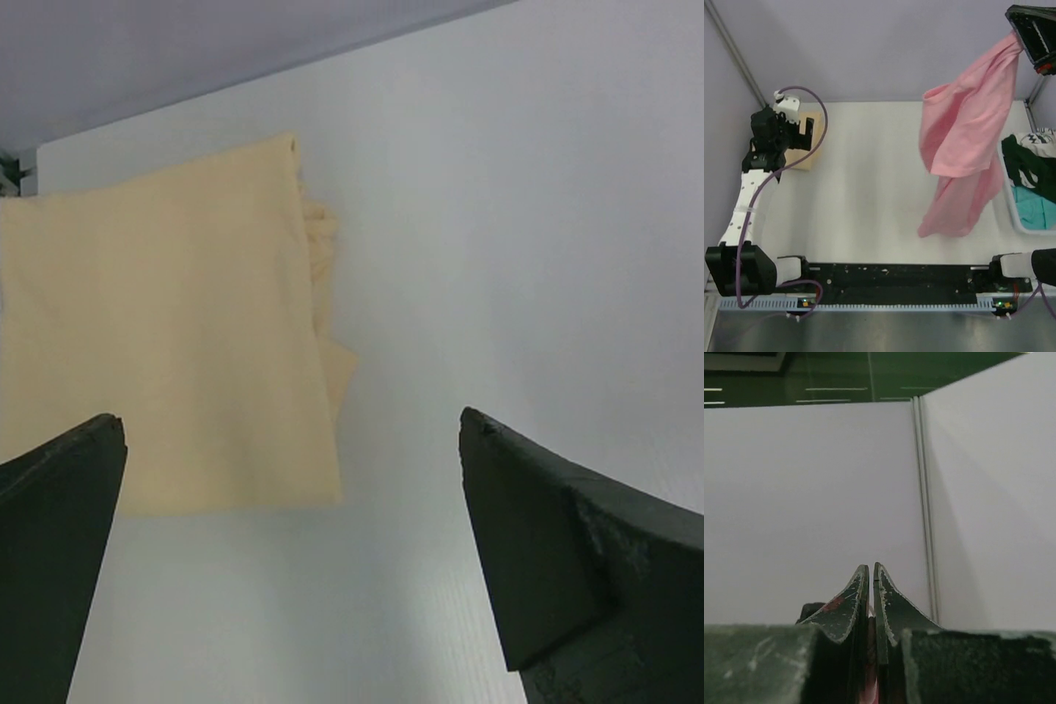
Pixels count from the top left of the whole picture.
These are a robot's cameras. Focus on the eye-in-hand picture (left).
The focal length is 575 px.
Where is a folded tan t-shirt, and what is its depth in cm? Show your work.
Location: (160, 352)
Edges: (161, 171), (182, 514)
Span in the image = sqrt((182 - 161)^2 + (514 - 171)^2) = 344 px
Real span ≈ 24.2 cm
Distance from the camera = focal length * real span / span in the image = 575 * 24.2 / 344 = 40.5 cm
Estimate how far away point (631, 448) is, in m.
0.358
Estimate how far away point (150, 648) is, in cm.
38.9
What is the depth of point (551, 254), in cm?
40.3
